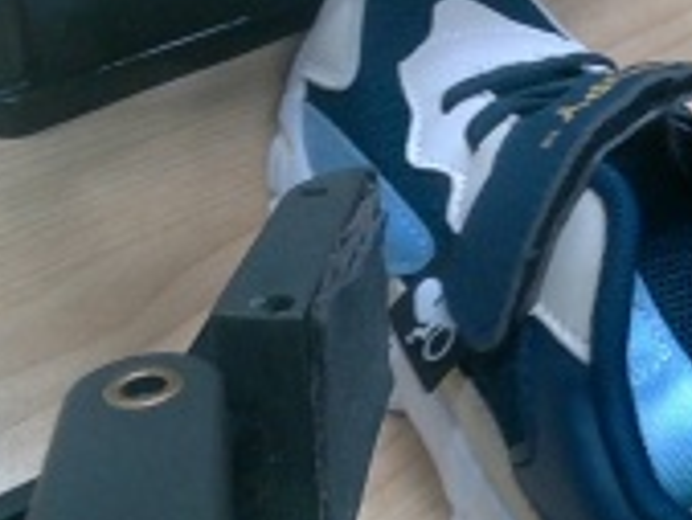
### Is the spot at pixel (x=178, y=264) less than 10cm away from where the picture was taken?
Nope

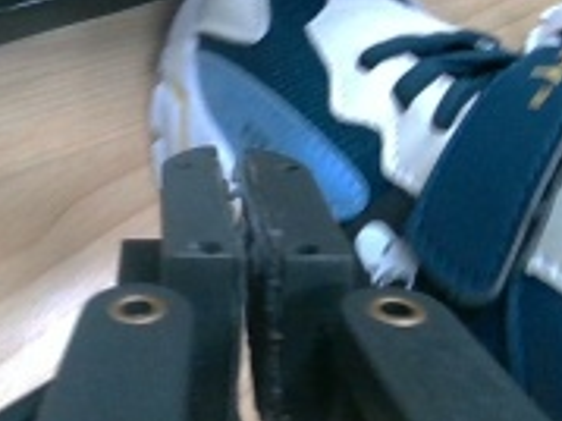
### Is the spot at pixel (x=249, y=262) less than 20cm away from where the picture was taken?
Yep

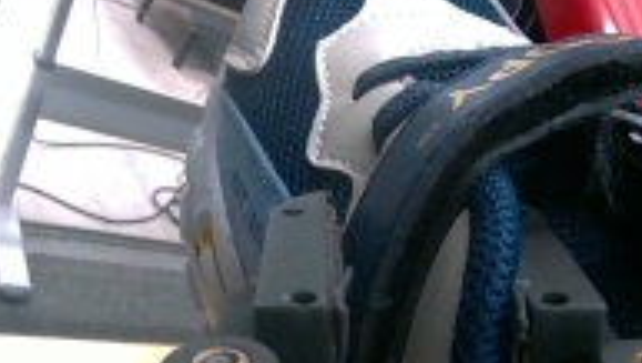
### Is the spot at pixel (x=457, y=234) less than 14cm away from where the picture was taken?
Yep

